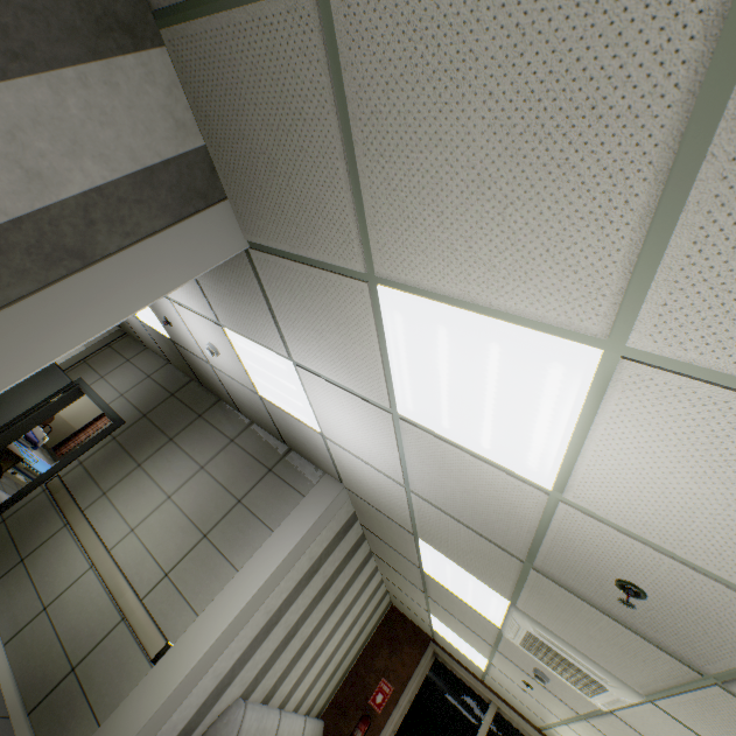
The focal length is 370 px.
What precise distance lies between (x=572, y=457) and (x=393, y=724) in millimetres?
7645

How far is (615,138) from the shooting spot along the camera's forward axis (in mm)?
869

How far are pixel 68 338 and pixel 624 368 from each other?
7.46 feet

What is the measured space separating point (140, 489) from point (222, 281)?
3.41 m

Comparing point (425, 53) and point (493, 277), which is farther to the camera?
point (493, 277)

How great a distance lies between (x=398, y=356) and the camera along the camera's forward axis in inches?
78.2

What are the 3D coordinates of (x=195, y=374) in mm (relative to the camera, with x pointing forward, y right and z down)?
(5759, -2664, 107)

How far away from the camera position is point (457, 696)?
675 centimetres

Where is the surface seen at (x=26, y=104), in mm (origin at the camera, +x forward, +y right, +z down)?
(1379, -1269, -979)

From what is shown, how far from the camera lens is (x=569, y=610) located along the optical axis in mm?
2622

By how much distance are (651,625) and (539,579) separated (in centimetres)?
65

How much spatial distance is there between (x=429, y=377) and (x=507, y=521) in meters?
1.18

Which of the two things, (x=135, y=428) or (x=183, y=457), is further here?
(x=135, y=428)

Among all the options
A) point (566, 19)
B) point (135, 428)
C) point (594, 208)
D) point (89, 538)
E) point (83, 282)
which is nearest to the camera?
point (566, 19)

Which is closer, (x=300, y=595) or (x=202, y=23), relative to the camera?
(x=202, y=23)

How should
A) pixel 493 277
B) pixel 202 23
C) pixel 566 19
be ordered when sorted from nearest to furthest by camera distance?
pixel 566 19
pixel 493 277
pixel 202 23

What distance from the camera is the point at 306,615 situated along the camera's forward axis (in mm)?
4780

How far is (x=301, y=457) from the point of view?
4.70 meters

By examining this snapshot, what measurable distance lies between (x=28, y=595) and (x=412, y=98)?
18.8ft

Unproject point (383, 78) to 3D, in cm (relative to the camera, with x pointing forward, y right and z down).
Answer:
(112, 5, -87)

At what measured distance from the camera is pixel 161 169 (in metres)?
1.79

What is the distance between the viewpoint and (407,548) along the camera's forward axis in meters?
4.30

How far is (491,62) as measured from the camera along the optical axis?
926 millimetres
